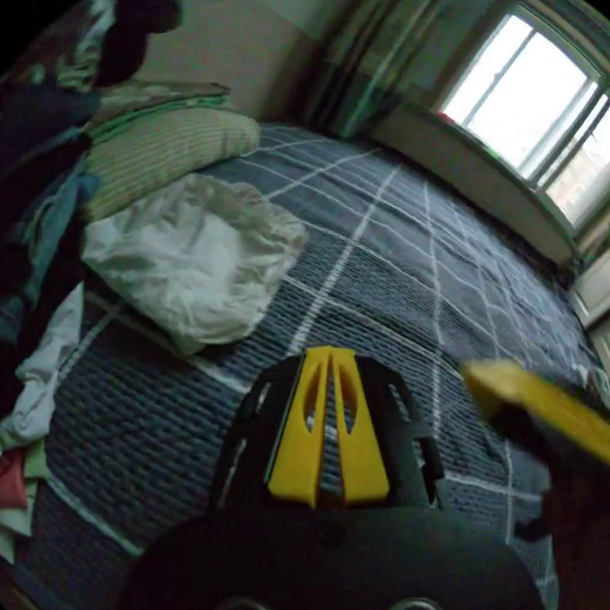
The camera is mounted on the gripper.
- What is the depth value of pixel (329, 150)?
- Maybe 98.5 centimeters.
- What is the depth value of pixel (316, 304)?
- Maybe 33.3 centimeters.
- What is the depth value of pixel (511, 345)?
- Maybe 48.5 centimeters.
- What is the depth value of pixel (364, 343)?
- Maybe 31.1 centimeters.
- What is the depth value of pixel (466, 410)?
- Maybe 29.0 centimeters.
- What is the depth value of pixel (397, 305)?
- Maybe 38.3 centimeters.
